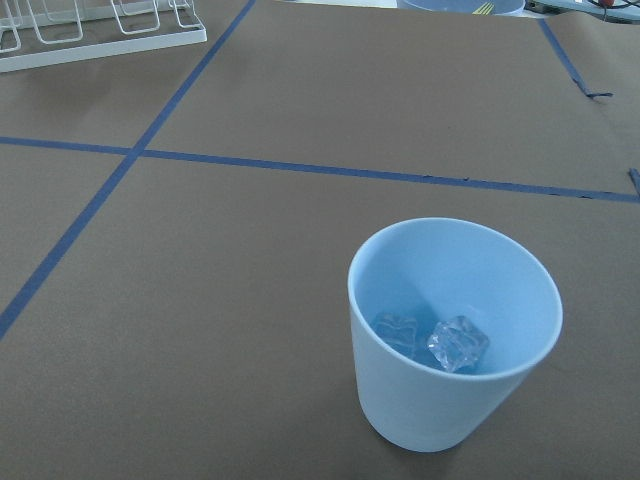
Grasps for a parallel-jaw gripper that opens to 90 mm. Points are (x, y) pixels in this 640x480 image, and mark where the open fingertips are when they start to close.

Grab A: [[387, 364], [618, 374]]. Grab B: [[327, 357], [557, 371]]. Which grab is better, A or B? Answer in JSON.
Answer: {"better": "B", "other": "finger_hits_object"}

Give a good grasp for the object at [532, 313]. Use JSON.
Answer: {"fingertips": [[333, 346], [520, 420]]}

